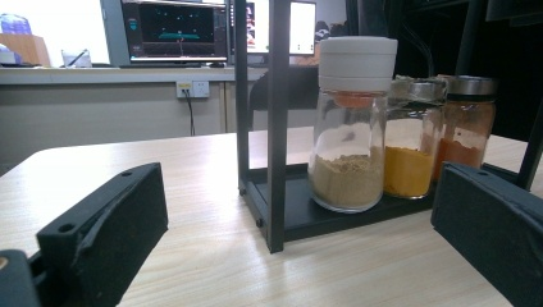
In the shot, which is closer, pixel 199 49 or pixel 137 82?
pixel 137 82

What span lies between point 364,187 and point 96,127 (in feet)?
5.21

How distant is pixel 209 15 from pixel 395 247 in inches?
77.23

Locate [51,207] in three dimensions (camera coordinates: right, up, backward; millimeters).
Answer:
(-238, -58, -299)

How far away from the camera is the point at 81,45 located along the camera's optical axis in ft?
11.19

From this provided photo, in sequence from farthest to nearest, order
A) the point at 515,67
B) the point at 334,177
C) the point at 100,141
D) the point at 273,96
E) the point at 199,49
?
the point at 199,49 > the point at 100,141 > the point at 515,67 > the point at 334,177 > the point at 273,96

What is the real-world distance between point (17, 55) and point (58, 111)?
49.3 cm

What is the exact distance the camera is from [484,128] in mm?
297

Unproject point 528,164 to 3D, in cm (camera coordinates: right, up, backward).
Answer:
(29.1, -1.1, -31.4)

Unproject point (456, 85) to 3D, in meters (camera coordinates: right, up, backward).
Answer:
(0.195, 0.074, -0.292)

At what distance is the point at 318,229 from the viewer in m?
0.25

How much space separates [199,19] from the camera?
1.83 metres

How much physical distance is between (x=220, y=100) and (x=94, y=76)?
657mm

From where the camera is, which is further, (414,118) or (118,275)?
(414,118)

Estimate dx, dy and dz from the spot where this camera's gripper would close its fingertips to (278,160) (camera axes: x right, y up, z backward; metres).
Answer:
(-0.004, 0.003, -0.100)

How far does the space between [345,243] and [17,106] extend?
1.69 metres

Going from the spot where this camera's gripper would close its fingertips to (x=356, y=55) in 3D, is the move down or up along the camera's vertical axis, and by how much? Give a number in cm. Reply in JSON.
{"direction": "up", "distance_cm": 8.3}

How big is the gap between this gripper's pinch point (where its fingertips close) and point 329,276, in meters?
0.13

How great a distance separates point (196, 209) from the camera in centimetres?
30.1

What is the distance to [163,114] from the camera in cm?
157.6

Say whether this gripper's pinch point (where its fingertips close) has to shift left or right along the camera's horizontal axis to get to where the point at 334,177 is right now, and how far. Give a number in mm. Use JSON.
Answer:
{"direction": "right", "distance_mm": 47}

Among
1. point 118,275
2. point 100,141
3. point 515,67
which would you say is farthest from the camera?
point 100,141

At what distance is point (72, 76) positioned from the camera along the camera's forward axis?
1.34 metres

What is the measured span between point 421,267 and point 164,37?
194.8cm

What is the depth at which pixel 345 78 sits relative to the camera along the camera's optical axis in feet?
0.72

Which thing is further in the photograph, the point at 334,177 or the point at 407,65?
the point at 407,65

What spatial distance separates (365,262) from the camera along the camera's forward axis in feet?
0.72
